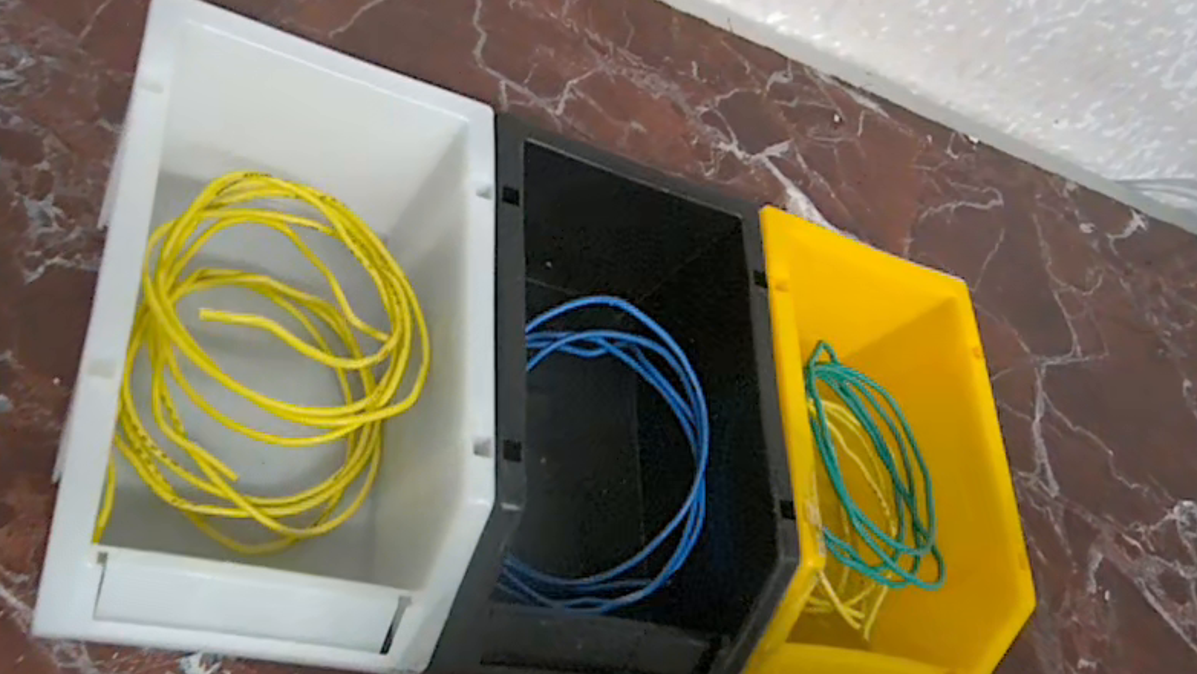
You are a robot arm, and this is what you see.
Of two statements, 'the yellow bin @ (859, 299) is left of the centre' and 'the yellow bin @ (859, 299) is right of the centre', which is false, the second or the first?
the first
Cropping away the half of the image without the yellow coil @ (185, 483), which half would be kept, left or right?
left
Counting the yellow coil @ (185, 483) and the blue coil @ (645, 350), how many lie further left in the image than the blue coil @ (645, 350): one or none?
one
